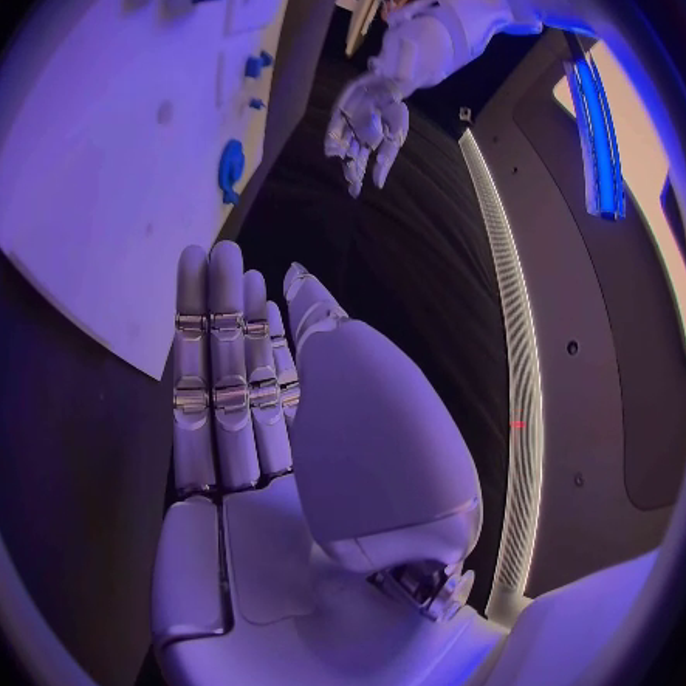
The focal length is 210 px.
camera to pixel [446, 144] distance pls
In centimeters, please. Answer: about 160.7 centimeters
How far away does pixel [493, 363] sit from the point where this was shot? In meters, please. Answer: about 1.070 meters
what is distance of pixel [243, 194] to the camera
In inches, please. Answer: about 14.3 inches
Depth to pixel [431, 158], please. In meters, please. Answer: about 1.332 meters
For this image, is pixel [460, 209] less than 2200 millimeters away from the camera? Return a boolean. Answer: true
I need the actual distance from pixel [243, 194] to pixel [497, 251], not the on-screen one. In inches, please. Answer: about 71.3 inches
